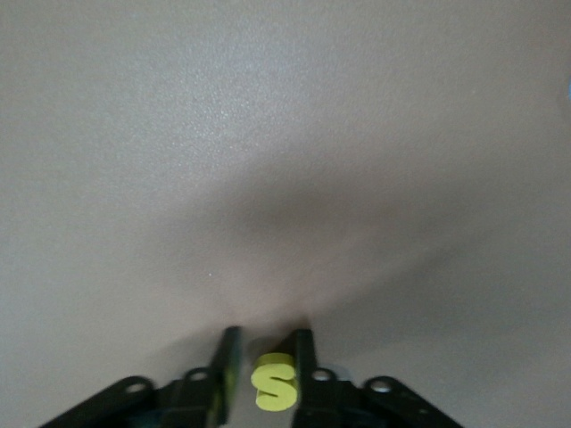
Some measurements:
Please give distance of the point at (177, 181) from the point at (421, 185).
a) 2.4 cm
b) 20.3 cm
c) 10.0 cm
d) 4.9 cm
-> c)
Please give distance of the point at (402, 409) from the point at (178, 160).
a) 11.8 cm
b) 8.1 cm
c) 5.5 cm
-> a)
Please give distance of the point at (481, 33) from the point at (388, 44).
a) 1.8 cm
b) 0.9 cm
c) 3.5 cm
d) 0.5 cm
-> c)
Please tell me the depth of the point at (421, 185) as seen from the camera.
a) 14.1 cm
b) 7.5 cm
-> a)
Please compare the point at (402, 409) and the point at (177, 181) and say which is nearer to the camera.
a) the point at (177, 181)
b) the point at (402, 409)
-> b)
